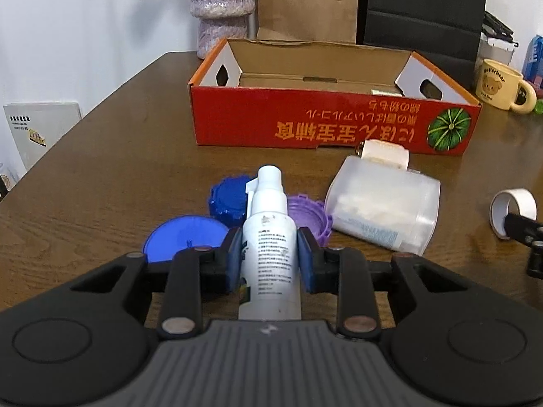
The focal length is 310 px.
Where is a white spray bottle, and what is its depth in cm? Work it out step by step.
Location: (270, 247)
Edges: (243, 243), (296, 243)
Apparent span = 296 - 243 = 53 px
Actual span ≈ 2.4 cm
Depth = focal length × actual span / apparent span = 310 × 2.4 / 53 = 14.0 cm
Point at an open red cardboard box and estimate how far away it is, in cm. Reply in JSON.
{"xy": [331, 126], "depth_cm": 31.5}
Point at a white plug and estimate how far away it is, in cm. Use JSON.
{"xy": [387, 153], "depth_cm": 25.9}
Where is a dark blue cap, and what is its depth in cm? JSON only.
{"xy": [229, 199], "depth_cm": 24.0}
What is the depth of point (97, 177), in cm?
28.4
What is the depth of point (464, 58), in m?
0.521
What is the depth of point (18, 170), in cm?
101.2
